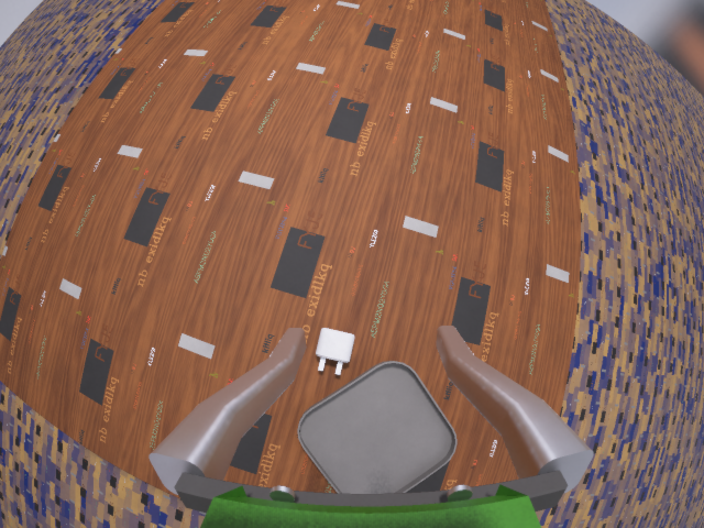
Q: Where along the depth axis is point (506, 319), counting from the camera? Roughly is fine. Don't use digits.
A: Four hundred fifty-two millimetres.
Q: Where along the depth axis is point (405, 330), counting from the camera? Roughly is fine. Don't use digits.
A: Four hundred thirty-five millimetres.
Q: Where along the depth axis is the charger at (334, 348), counting from the camera? Roughly is fine. Don't use digits.
A: Four hundred millimetres.
Q: Where along the depth axis is the tray at (377, 432), counting from the camera? Roughly is fine. Don't use digits.
A: Three hundred ninety-five millimetres.
